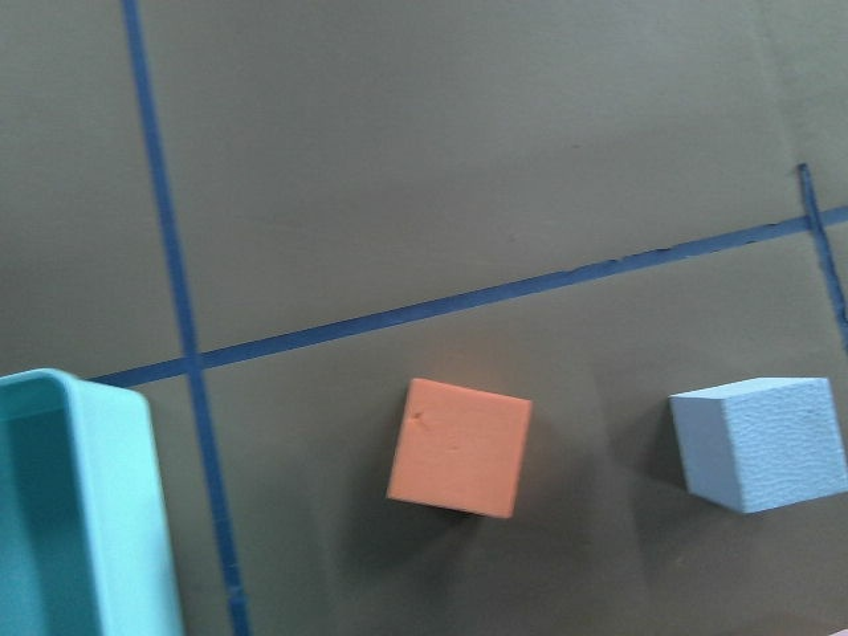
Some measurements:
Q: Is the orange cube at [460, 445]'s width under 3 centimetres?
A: Nope
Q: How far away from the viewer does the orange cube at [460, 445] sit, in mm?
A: ~315 millimetres
